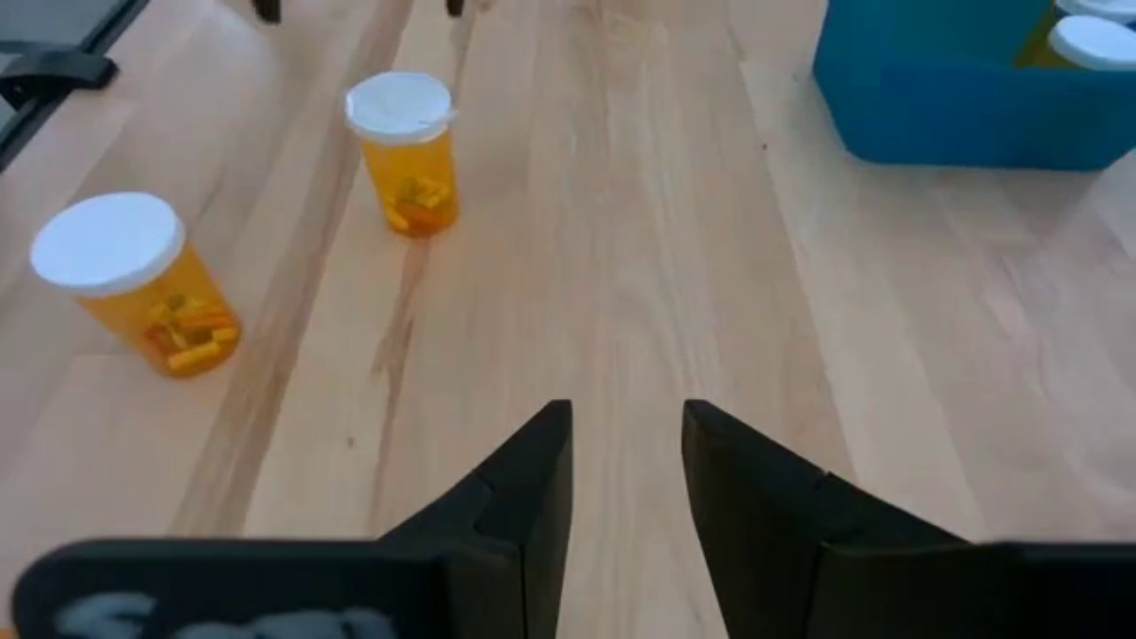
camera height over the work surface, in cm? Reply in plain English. It's 21.7 cm up.
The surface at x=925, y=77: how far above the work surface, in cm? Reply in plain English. Its height is 5.8 cm.
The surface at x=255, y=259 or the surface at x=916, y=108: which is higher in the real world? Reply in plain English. It's the surface at x=916, y=108.
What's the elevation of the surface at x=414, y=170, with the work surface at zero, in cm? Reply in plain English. It's 4.2 cm up.
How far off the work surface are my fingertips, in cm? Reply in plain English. The tips are 11.7 cm up.
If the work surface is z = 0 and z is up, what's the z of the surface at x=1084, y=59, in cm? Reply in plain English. Its height is 6.4 cm.
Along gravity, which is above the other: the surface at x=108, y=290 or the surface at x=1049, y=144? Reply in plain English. The surface at x=108, y=290 is higher.
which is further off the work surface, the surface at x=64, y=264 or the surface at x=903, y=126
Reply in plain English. It's the surface at x=64, y=264.
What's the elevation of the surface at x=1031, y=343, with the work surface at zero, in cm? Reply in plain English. Its height is 0.0 cm.
